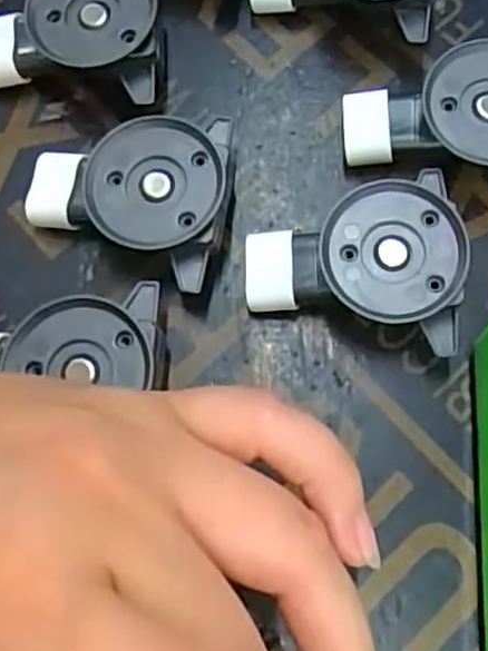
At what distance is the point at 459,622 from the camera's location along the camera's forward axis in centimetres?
21.0

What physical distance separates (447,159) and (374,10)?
0.204ft

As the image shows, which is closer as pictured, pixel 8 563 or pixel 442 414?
pixel 8 563

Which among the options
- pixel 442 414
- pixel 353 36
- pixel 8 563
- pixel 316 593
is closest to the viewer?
pixel 8 563

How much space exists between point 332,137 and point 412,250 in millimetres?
59

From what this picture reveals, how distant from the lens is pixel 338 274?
0.206 metres

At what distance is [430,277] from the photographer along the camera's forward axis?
20.3cm

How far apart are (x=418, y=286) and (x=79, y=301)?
97 millimetres

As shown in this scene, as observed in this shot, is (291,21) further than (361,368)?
Yes

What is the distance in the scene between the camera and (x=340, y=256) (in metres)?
0.208

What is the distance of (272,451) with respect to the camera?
0.485 feet

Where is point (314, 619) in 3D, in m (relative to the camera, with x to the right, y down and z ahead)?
(0.014, 0.056, 0.143)

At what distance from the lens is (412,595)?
0.212 metres

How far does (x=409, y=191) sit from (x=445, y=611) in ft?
0.399

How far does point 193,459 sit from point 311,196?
0.401 feet

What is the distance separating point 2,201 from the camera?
24.3 cm

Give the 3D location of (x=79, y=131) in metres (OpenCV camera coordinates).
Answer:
(-0.058, -0.068, 0.248)

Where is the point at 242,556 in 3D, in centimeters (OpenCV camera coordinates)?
(0.0, 4.3, 13.9)

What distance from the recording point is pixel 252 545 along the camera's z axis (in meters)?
0.138

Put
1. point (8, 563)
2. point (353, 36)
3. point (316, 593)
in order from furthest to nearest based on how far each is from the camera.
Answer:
1. point (353, 36)
2. point (316, 593)
3. point (8, 563)

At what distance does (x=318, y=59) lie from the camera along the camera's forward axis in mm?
248

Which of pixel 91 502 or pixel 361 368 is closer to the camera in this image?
pixel 91 502

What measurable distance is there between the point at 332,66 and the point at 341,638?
0.186m
